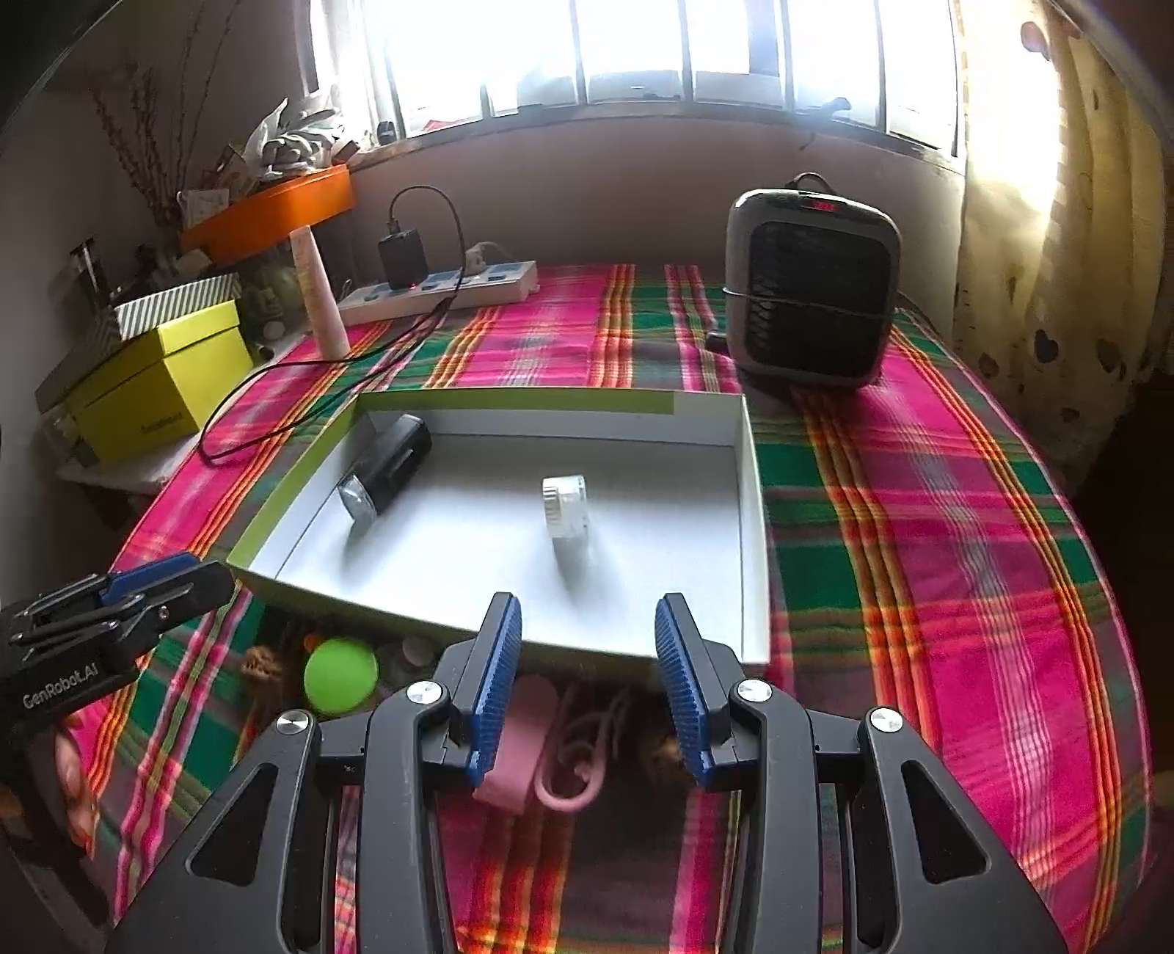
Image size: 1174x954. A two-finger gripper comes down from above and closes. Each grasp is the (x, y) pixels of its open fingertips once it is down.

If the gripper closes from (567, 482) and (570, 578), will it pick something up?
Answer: Yes

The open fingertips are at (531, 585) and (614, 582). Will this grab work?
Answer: No

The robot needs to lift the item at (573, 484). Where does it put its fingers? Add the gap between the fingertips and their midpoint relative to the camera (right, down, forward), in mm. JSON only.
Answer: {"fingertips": [[528, 529], [610, 522]], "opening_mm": 38, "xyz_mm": [-7, 16, 210]}

